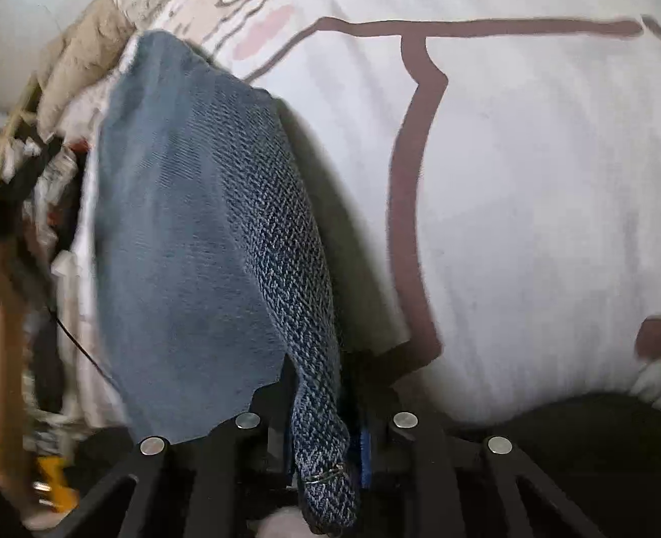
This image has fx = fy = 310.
### Which has the larger depth value, the spot at pixel [80, 387] or the bedspread at pixel [551, 217]?
the spot at pixel [80, 387]

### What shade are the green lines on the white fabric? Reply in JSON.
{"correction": "the lines are not green", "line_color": "reddish brown"}

### Depth of the spot at pixel [512, 330] from the viewer?
89 mm

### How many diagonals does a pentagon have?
Five

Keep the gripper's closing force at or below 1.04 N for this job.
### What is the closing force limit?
1.04 N

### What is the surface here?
White patterned fabric, like a bedspread

### closer to camera: the spot at pixel [372, 76] or the garment at pixel [181, 247]?
the spot at pixel [372, 76]

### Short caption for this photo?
Gripper pinching a piece of knitted fabric

